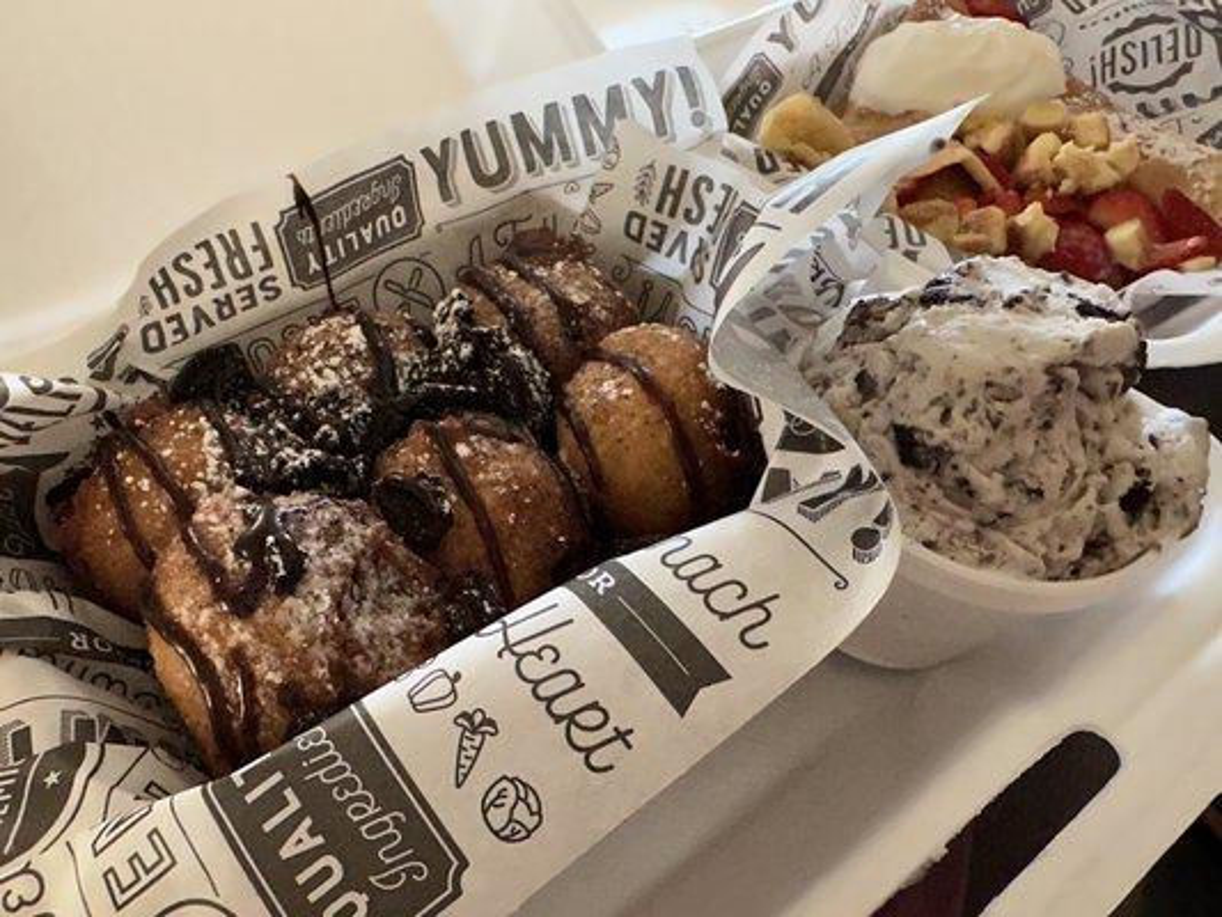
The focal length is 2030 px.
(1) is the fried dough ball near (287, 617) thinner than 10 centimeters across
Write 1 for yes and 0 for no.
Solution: 1
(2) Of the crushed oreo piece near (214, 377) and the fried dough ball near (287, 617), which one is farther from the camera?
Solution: the crushed oreo piece
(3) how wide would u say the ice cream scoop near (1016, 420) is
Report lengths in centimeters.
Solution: 8.3 centimeters
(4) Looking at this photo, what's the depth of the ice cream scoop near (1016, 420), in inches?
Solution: 16.2 inches
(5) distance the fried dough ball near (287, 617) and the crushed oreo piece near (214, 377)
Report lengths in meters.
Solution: 0.088 meters
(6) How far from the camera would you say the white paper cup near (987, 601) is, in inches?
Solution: 16.3 inches
